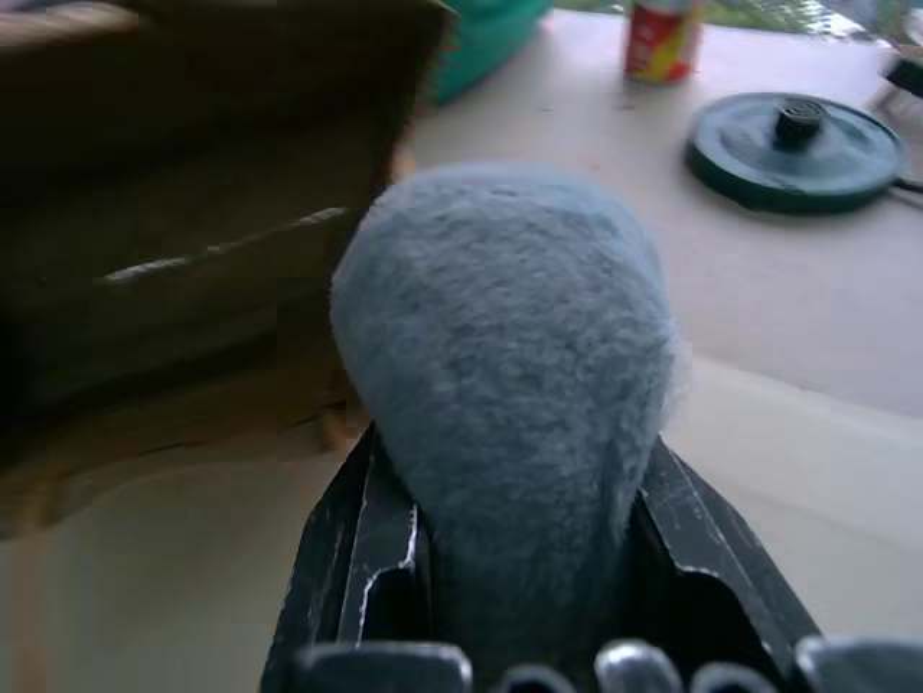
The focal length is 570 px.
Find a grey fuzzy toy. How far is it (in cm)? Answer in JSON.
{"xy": [505, 332], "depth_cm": 6.2}
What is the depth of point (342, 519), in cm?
6.2
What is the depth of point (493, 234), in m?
0.067
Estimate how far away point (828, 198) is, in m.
0.289
